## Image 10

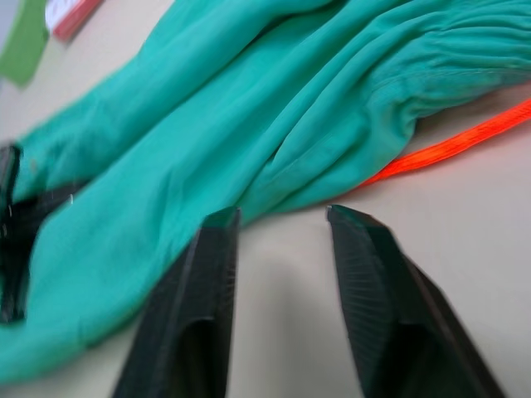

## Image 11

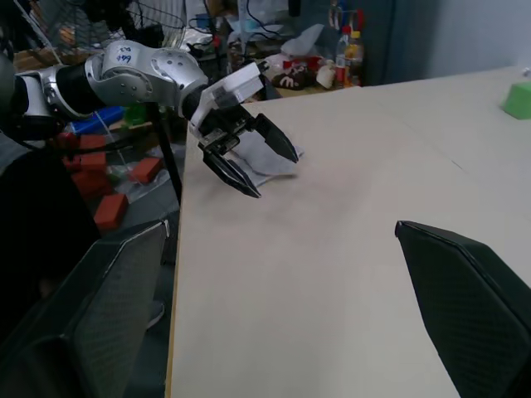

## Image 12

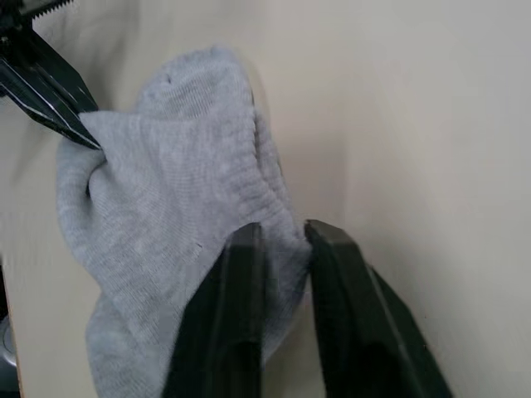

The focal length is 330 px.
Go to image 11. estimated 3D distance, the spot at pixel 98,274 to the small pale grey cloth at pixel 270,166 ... 393 mm
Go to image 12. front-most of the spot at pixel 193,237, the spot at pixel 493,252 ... the spot at pixel 493,252
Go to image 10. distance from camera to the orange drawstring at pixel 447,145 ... 102 mm
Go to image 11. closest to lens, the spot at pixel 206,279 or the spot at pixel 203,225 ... the spot at pixel 206,279
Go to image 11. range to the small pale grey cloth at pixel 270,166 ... 449 mm
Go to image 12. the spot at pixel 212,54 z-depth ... 155 mm
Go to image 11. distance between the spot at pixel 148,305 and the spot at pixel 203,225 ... 304 mm
